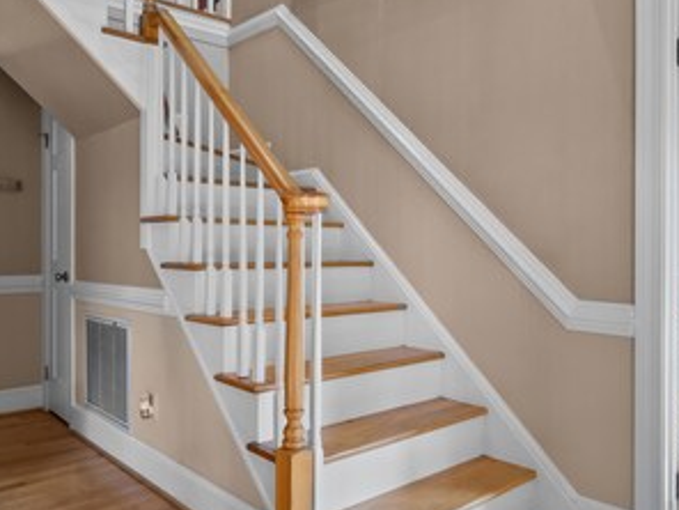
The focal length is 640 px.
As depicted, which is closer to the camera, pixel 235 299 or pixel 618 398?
pixel 618 398

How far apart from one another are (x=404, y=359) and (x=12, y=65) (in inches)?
102

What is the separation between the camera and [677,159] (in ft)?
7.02

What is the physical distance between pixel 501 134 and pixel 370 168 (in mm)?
790

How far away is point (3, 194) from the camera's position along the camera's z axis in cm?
431

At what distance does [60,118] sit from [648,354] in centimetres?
319

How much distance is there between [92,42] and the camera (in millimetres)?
2875

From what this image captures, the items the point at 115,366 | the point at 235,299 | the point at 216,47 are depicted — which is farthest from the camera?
the point at 216,47

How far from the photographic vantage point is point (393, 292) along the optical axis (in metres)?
3.08

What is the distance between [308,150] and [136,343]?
1388mm

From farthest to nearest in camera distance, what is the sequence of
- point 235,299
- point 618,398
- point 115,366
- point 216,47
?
point 216,47 > point 115,366 > point 235,299 > point 618,398

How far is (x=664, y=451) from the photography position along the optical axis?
2.11 meters

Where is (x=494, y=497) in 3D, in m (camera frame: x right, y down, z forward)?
(0.57, 0.88, 2.29)

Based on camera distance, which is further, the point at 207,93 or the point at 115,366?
the point at 115,366

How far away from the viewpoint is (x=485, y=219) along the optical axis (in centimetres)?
264

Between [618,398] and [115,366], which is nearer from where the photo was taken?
[618,398]

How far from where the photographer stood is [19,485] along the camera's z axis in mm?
2976

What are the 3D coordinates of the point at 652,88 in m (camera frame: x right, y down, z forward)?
(1.06, -0.56, 2.12)

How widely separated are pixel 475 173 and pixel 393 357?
2.85 feet

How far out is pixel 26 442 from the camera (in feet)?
11.9

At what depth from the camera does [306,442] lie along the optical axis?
1.89 m

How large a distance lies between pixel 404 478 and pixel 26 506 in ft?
5.39

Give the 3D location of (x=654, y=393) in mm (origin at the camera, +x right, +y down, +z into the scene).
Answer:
(1075, 472, 2122)
